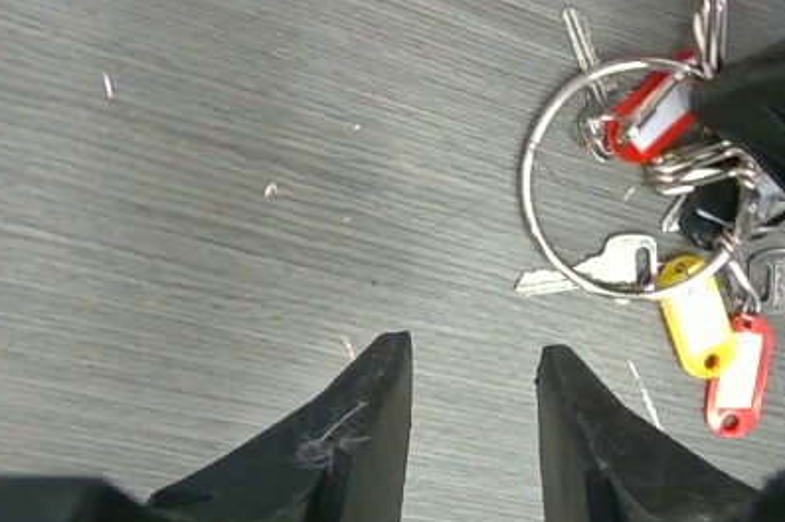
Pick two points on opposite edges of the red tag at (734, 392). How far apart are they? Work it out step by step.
Physical span ≈ 4.8 cm
Opposite edges: (727, 438), (748, 317)
Apparent span = √((748 - 727)² + (438 - 317)²) = 123 px
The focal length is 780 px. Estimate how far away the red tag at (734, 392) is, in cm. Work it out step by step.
Distance from the camera = focal length · physical span / apparent span = 780 · 4.8 / 123 = 30.4 cm
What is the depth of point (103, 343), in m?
0.246
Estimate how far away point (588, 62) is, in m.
0.264
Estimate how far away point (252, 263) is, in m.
0.252
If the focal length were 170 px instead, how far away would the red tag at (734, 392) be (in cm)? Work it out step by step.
Distance from the camera = focal length · physical span / apparent span = 170 · 4.8 / 123 = 6.6 cm
